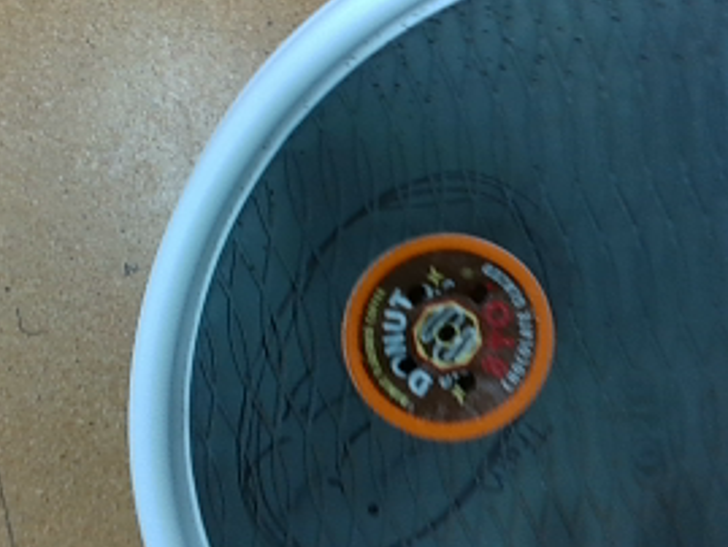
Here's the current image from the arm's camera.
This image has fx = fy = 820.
Out of the coffee pod at pixel (456, 342) and point (123, 475), which is closer in?
Options: point (123, 475) | the coffee pod at pixel (456, 342)
the coffee pod at pixel (456, 342)
Is it more than 17 cm from the camera to the round tray at pixel (190, 261)?
Options: Yes | No
Yes
Distance from point (282, 85) to the coffee pod at pixel (456, 342)?
Options: 8.5 cm | 14.8 cm
8.5 cm
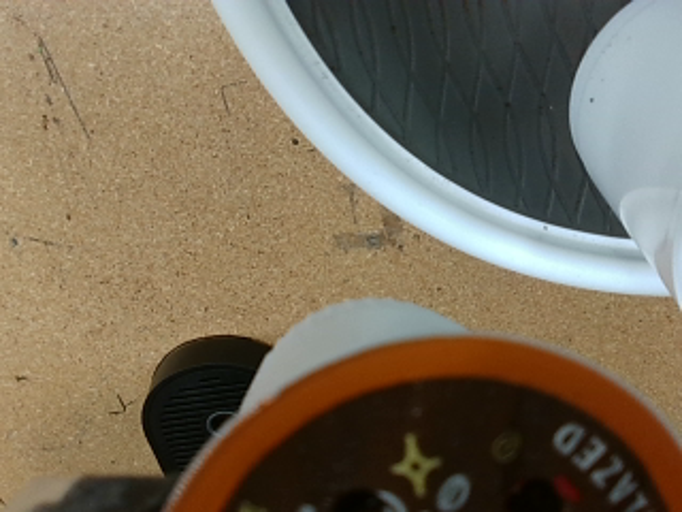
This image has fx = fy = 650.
Out of point (43, 389) and point (145, 50), which is closer in?
Options: point (43, 389) | point (145, 50)
point (145, 50)
Is it more than 50 cm from the camera to point (43, 165)?
Options: Yes | No
No
Distance from point (145, 50) to point (43, 389)?
Options: 19.2 cm | 27.6 cm | 39.7 cm | 13.4 cm
27.6 cm
